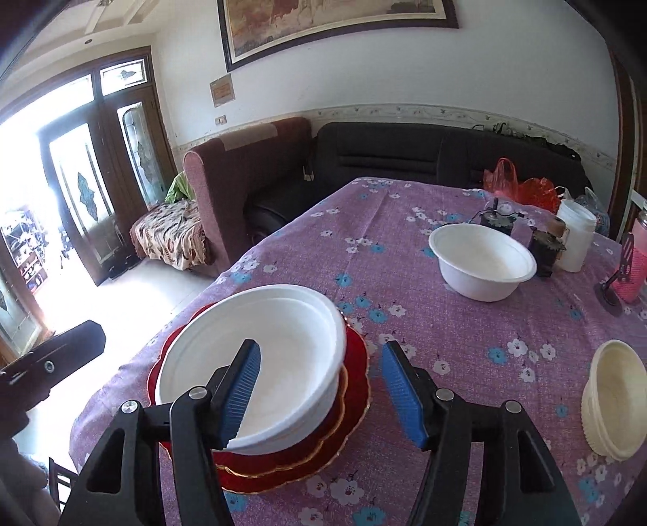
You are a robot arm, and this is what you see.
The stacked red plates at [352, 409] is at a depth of 16 centimeters.
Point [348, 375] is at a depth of 19 centimeters.
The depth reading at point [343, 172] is 146 centimeters.
